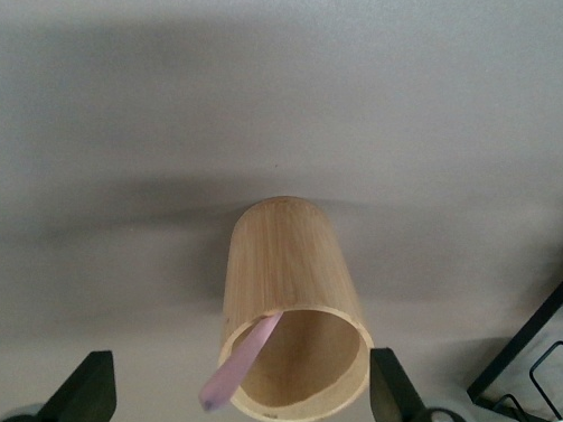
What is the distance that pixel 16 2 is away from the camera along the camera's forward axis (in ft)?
0.812

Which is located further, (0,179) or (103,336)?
(103,336)

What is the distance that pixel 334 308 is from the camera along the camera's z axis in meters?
0.204

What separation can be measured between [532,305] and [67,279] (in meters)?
0.380

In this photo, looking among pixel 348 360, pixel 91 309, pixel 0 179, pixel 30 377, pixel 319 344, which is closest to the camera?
pixel 348 360

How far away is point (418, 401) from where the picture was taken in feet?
0.387

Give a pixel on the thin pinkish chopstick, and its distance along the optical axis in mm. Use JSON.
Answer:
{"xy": [238, 364], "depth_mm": 152}

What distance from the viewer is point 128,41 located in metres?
0.260

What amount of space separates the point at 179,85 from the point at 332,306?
16.8 centimetres

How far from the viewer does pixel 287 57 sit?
0.884 ft

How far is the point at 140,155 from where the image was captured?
0.964 feet

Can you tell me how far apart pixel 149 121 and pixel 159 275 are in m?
0.124

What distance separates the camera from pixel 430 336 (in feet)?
1.244

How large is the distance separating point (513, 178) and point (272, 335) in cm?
20.5

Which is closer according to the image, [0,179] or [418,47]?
[418,47]

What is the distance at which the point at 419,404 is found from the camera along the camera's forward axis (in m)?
0.117

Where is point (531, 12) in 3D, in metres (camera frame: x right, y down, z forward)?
(0.154, -0.122, 0.264)

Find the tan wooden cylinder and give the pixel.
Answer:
[292,312]

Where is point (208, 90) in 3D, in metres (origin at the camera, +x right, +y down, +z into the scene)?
(-0.047, -0.078, 0.276)
